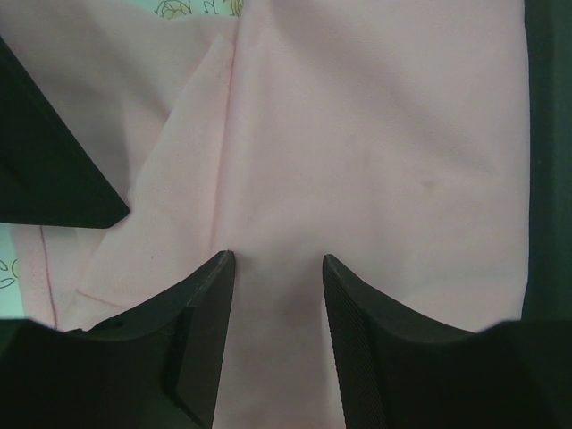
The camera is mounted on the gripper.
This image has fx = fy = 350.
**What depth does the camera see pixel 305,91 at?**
about 153 millimeters

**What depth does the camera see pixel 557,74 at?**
about 192 millimeters

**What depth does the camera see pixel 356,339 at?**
about 85 millimeters

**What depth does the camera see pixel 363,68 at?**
about 150 millimeters

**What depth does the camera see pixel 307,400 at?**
about 159 millimeters

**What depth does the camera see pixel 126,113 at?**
about 158 millimeters

